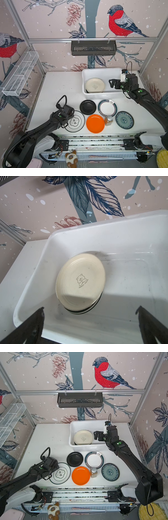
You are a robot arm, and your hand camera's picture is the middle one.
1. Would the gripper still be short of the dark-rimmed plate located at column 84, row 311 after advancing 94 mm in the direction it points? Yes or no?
Yes
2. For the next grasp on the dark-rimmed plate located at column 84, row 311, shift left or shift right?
left
